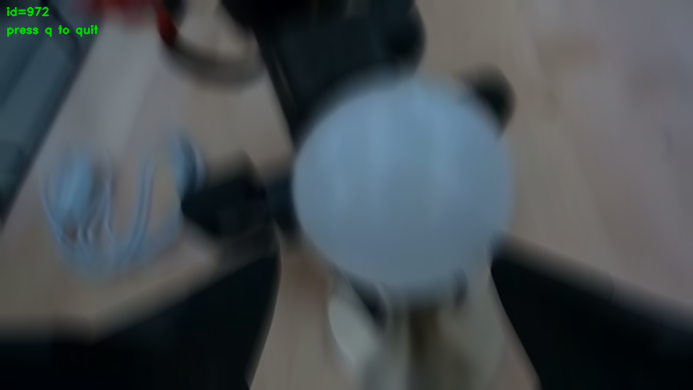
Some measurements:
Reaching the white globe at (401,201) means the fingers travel 0 cm right, 2 cm up and 1 cm back.
